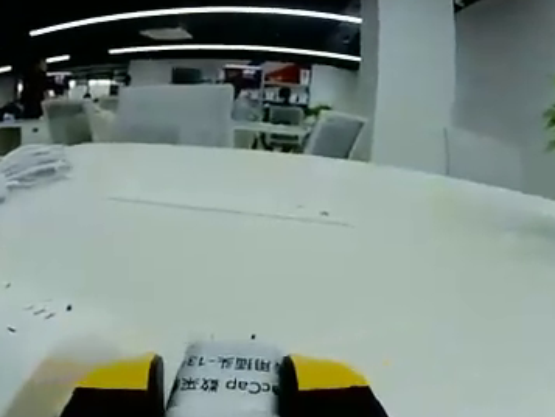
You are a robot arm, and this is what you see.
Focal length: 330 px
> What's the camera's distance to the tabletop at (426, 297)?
About 8.7 in
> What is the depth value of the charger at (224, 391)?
About 3.3 in
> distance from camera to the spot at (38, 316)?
About 4.0 in
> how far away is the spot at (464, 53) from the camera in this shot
About 113.8 in
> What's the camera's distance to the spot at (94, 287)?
About 7.2 in
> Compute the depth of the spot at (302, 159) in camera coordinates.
About 32.9 in
